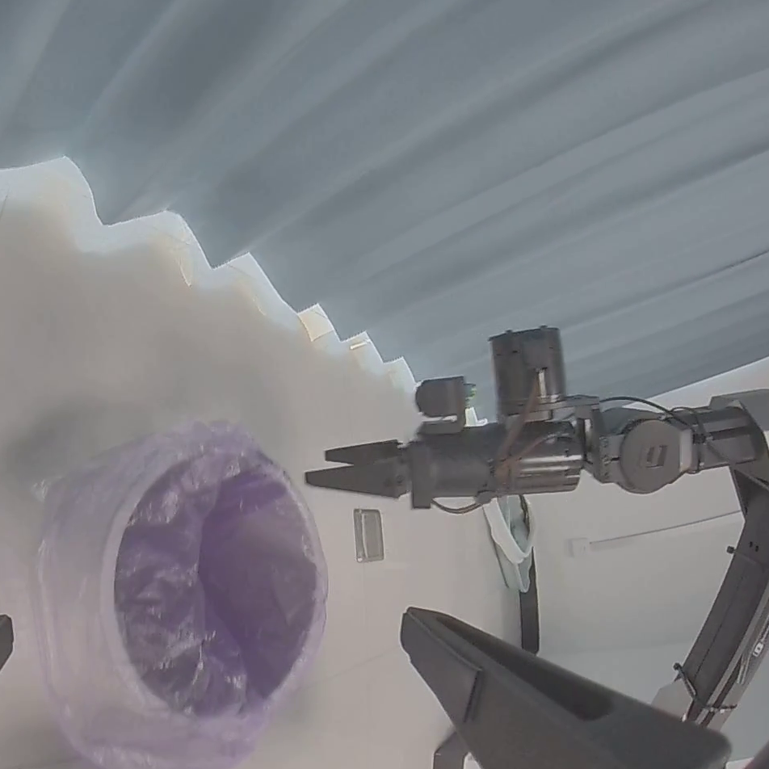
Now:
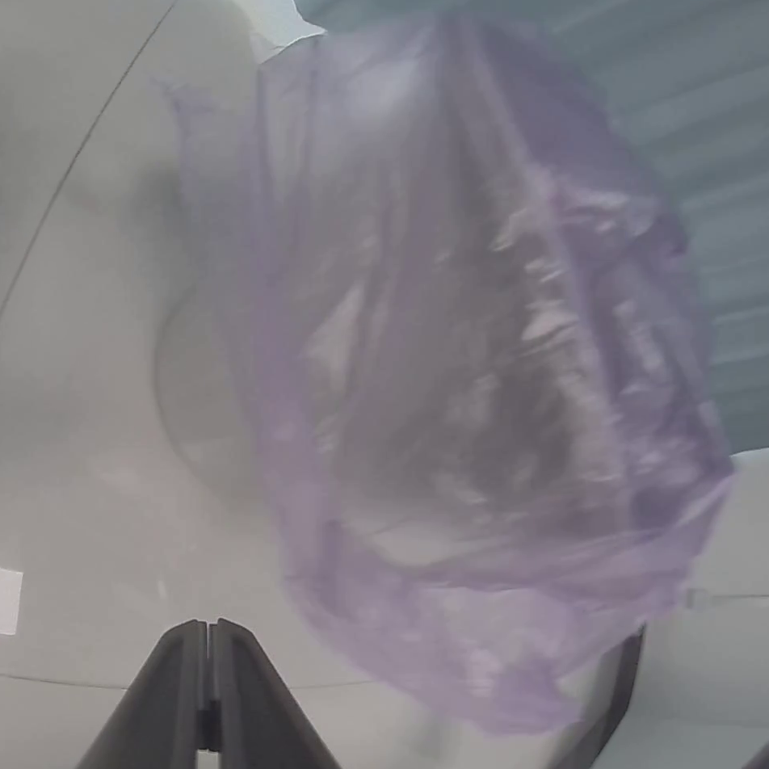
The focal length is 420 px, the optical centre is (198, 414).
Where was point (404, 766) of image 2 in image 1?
[286, 767]
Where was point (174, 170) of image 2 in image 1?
[16, 441]
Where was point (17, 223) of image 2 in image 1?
out of view
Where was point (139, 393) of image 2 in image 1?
[29, 609]
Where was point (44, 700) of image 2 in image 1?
out of view
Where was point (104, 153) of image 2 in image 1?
out of view
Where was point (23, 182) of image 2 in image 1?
out of view
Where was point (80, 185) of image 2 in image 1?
out of view
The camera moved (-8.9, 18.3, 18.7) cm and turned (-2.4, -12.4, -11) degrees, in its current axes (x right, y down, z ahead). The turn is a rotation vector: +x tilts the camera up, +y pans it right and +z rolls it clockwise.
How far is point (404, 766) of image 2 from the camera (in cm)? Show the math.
In image 1: (286, 767)
Lens distortion: too large to triangulate
Depth ≈ 37.6 cm
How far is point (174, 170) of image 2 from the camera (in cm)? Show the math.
In image 1: (16, 441)
Lens distortion: too large to triangulate
Depth ≈ 31.9 cm
